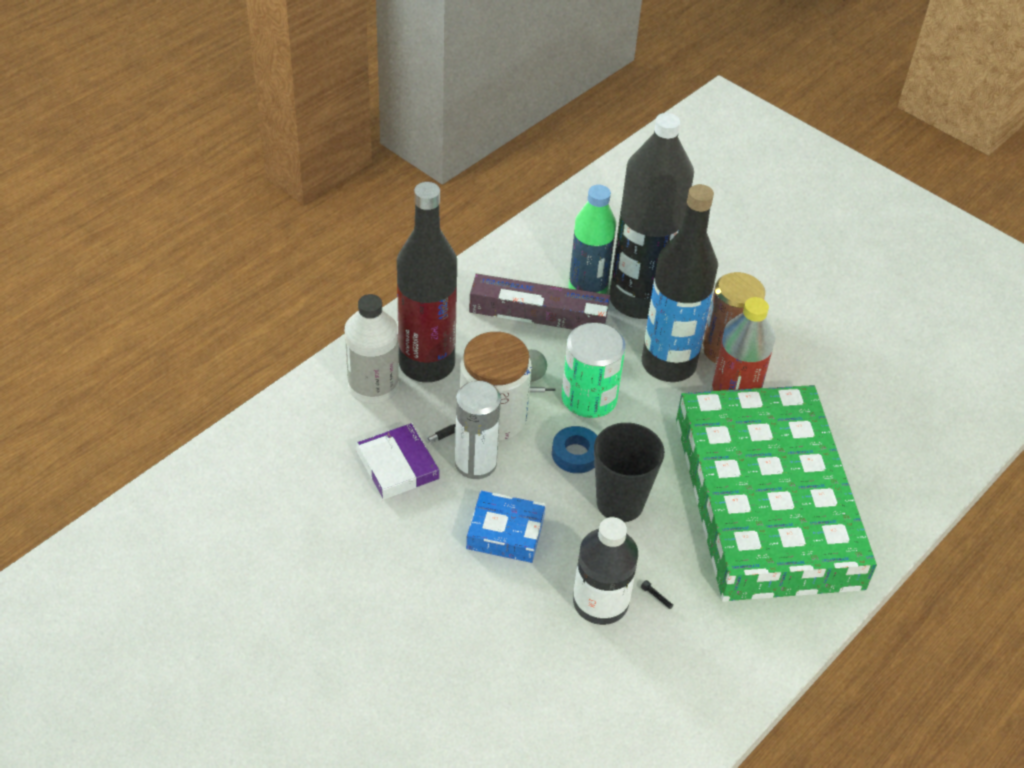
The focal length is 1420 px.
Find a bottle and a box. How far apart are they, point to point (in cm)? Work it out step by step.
Bottle: pixel (649, 215), depth ~ 184.1 cm
Box: pixel (505, 526), depth ~ 170.3 cm
Difference across the image ~ 43.0 cm
Depth difference = 184.1 - 170.3 = 13.8 cm
Straight-line distance = sqrt(difference across the image**2 + depth difference**2) = sqrt(43.0**2 + 13.8**2) = 45.2 cm
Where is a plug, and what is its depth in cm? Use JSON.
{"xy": [442, 433], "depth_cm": 181.6}
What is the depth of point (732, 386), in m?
1.84
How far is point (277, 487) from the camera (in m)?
1.76
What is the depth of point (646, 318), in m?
1.98
